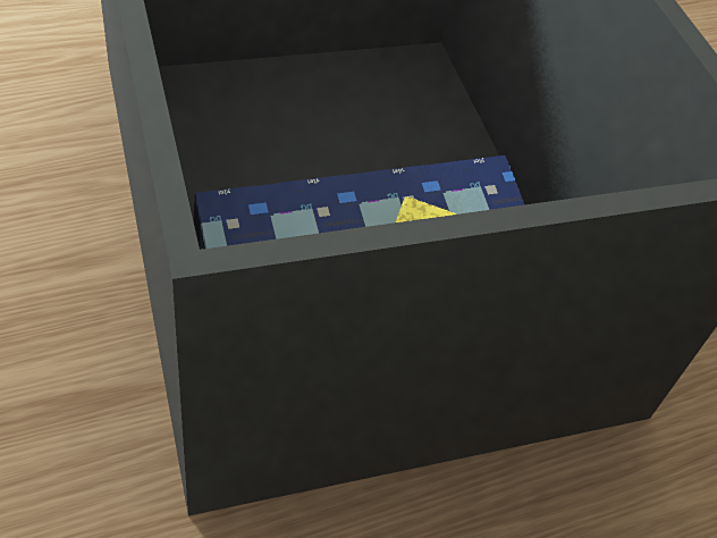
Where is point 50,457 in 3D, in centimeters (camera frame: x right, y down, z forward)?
(-17.9, 11.0, 53.8)

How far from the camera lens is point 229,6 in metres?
0.730

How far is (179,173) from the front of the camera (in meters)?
0.390

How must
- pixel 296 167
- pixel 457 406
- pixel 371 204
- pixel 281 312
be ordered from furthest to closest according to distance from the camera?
pixel 296 167, pixel 371 204, pixel 457 406, pixel 281 312

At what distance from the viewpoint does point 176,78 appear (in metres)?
0.750

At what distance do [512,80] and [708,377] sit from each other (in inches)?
10.13

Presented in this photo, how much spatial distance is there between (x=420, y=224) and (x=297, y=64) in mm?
428

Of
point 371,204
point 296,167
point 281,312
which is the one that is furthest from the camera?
point 296,167

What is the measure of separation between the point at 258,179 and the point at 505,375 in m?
0.277

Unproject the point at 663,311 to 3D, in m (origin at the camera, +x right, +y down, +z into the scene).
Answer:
(0.161, 0.023, 0.489)

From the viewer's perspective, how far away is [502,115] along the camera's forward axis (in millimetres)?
722

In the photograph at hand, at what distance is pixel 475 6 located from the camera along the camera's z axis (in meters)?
0.740

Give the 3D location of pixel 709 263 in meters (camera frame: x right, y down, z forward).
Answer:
(0.176, -0.003, 0.462)

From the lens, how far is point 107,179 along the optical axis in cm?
67.7

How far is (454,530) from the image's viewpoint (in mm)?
539

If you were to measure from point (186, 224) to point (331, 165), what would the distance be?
13.60 inches

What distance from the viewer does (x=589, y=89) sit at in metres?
0.592

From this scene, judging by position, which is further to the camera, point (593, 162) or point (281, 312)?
point (593, 162)

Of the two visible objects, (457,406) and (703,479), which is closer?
(457,406)

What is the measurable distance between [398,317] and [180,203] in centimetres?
11.2

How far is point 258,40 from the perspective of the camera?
76.4 cm

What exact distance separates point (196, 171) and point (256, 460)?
269mm
